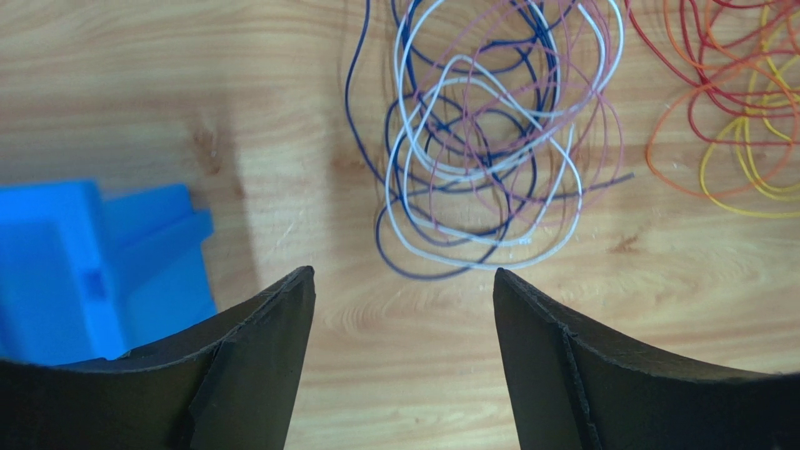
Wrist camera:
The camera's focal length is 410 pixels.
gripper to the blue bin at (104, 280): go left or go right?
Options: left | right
left

